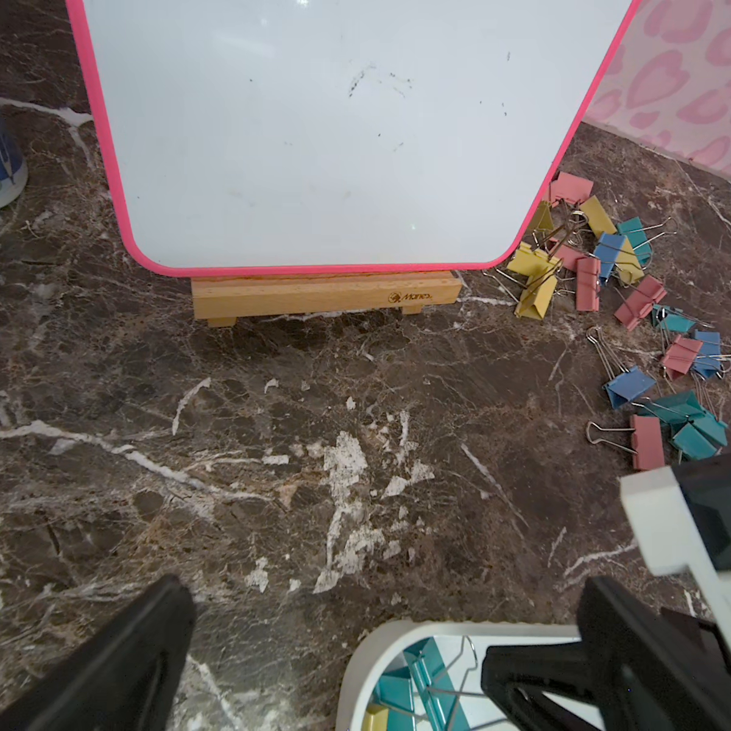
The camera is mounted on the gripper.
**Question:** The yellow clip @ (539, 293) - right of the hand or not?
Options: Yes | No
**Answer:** Yes

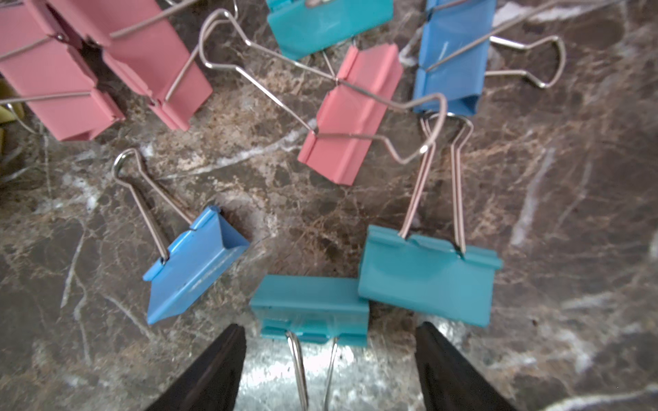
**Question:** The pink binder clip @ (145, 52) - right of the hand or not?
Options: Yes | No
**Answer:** No

